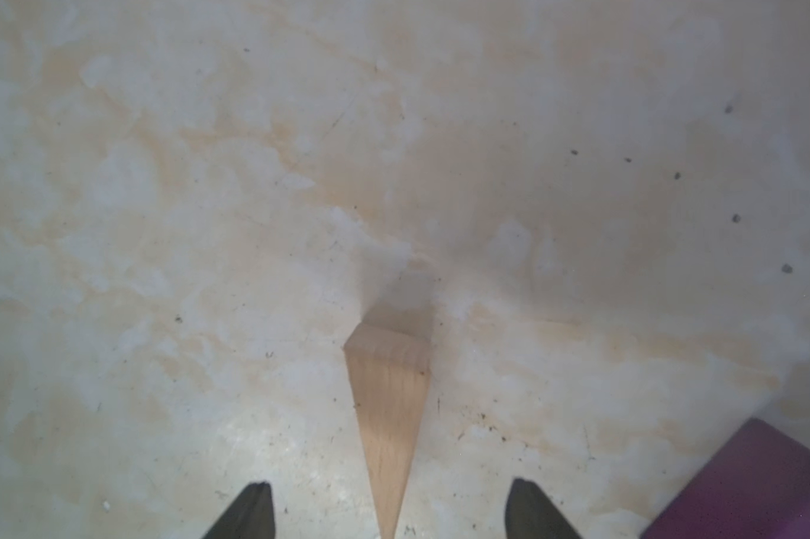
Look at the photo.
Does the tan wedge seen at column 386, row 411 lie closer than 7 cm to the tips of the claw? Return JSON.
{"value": true}
